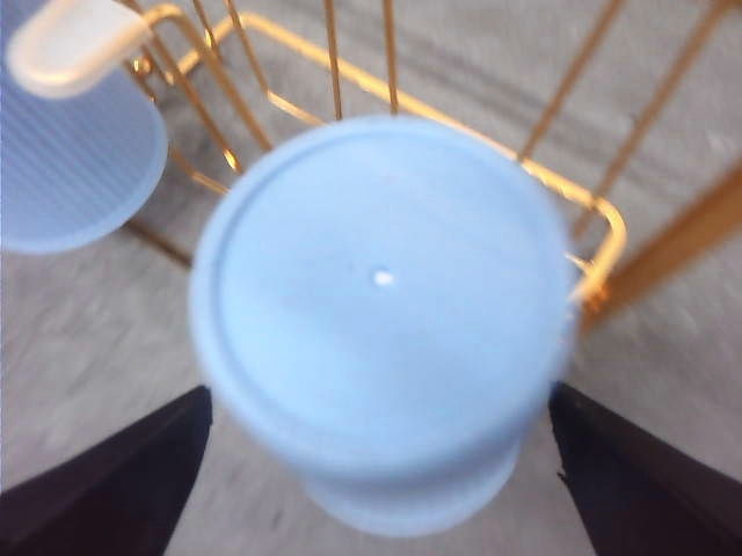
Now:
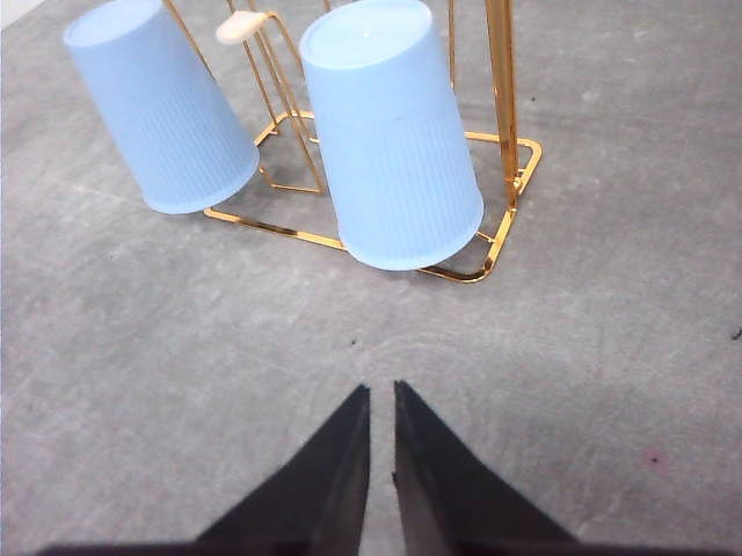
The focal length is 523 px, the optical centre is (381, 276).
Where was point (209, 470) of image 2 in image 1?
out of view
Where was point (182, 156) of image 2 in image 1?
out of view
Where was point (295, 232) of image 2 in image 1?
hidden
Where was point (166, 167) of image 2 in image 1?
out of view
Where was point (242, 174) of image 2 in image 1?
[125, 205]
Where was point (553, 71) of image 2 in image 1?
[665, 68]
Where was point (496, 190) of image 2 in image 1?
hidden
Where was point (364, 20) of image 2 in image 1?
[379, 235]
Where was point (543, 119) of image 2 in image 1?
[628, 168]
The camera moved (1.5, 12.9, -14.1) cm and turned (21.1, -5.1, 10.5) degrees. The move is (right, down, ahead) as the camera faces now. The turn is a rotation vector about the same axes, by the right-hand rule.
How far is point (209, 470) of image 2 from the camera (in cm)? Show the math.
Same point in image 1: out of view, so can't triangulate
Depth by eye ≈ 27.0 cm
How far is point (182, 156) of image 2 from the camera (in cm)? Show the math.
Same point in image 1: out of view, so can't triangulate
Depth by eye ≈ 31.1 cm
